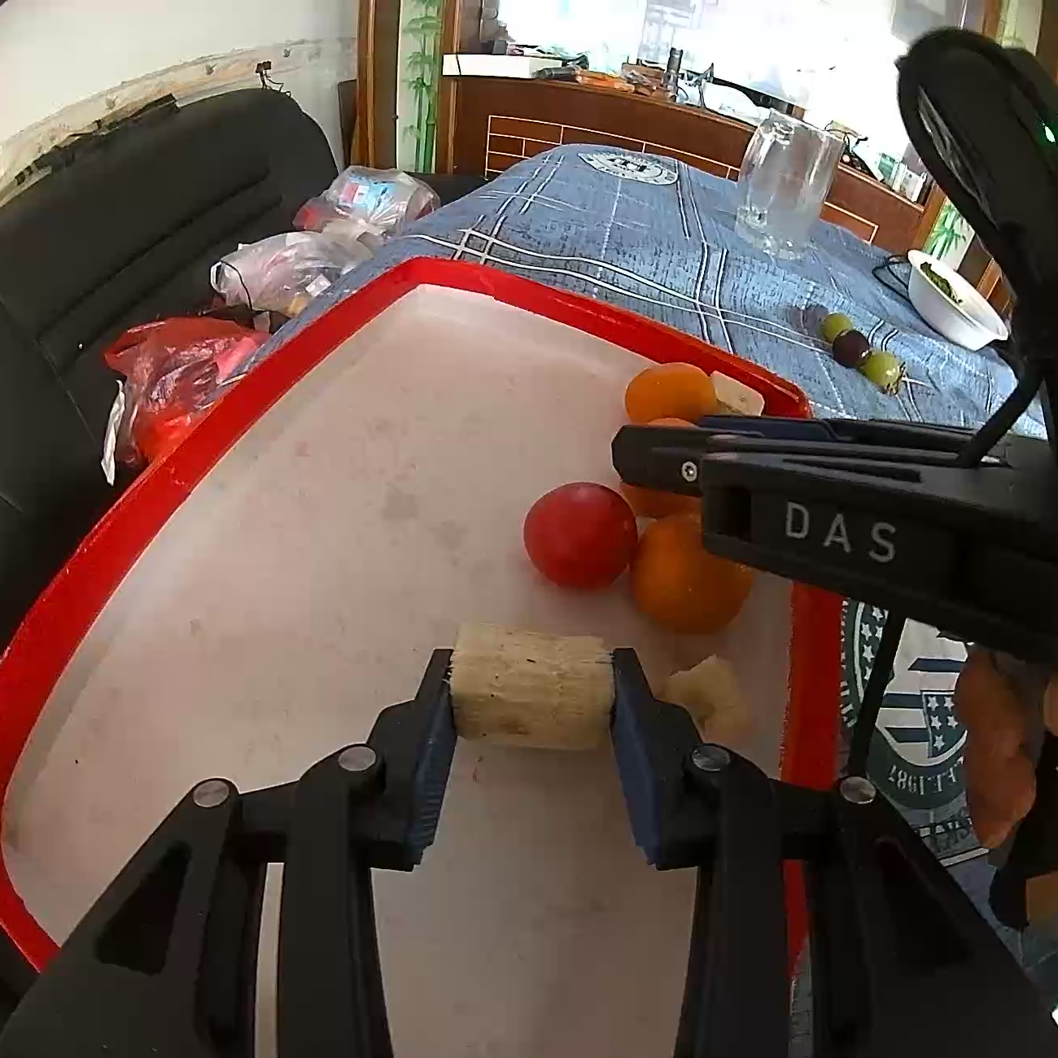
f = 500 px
Question: Suppose the orange at <688, 580> and a cup placed at the exact middle of the image trade positions. Which way does the orange at <688, 580> travel, right or left?
Answer: left

Question: To find the orange at <688, 580> in a copy of this photo rotated 180 degrees, should you look on the left or right?
Answer: left

